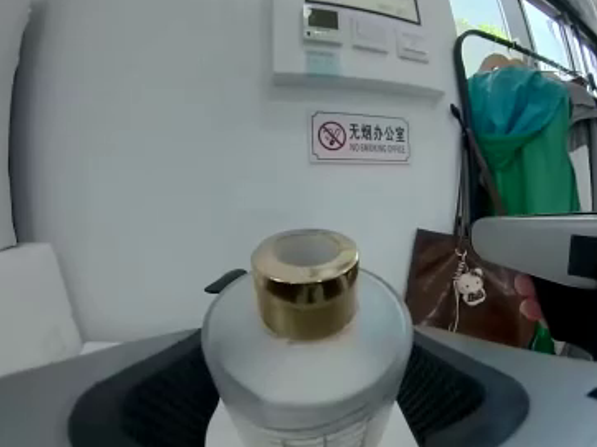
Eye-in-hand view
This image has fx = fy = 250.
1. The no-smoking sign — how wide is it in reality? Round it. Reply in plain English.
It's about 11 cm across.
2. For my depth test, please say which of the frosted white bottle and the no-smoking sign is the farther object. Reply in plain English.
The more distant is the no-smoking sign.
